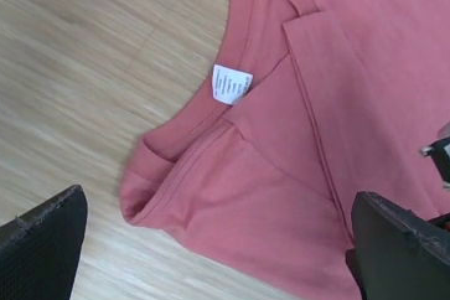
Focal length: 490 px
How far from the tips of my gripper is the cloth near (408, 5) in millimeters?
332mm
